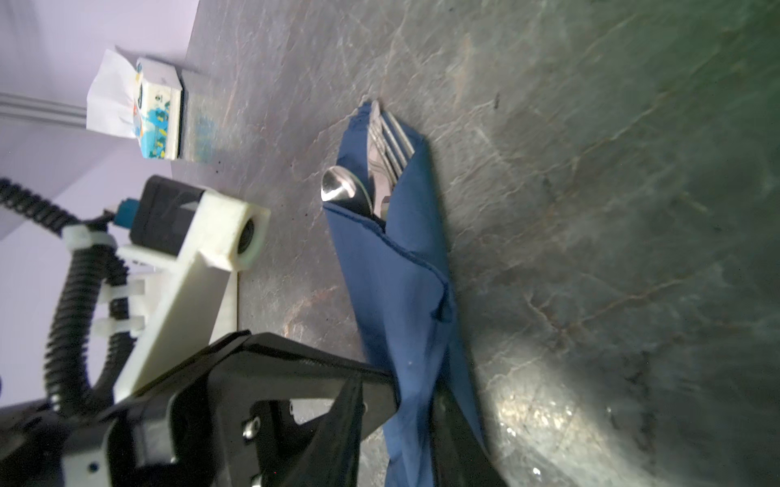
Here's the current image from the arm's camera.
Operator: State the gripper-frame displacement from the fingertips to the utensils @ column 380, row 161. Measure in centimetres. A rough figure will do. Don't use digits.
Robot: Left: one centimetre / up: five centimetres / forward: nine centimetres
